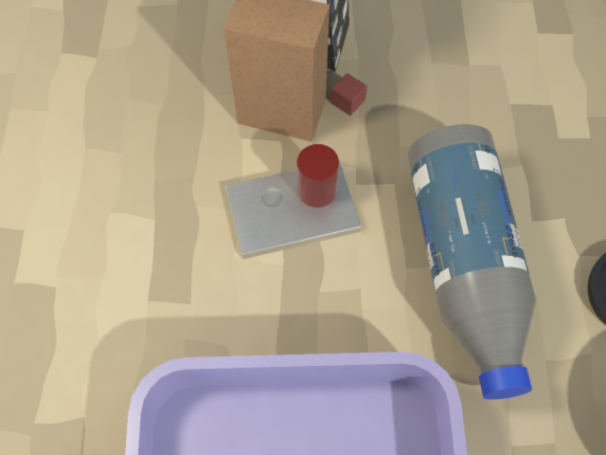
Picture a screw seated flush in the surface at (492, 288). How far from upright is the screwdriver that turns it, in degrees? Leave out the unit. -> 6
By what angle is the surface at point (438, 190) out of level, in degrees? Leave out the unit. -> 43
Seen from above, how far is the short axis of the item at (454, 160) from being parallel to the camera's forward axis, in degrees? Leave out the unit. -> 83
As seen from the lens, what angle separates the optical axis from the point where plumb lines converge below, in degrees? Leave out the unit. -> 26
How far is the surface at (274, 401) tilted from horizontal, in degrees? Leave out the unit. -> 0
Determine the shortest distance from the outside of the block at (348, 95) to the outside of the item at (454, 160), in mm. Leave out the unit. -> 65
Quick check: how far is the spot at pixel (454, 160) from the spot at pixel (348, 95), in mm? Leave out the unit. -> 113
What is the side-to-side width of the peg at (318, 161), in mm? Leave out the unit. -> 29
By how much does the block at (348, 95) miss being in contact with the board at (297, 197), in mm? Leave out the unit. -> 45
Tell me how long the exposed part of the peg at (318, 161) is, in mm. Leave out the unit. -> 40
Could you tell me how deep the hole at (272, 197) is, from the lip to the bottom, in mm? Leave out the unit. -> 5
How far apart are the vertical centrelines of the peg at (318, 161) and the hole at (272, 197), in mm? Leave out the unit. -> 34
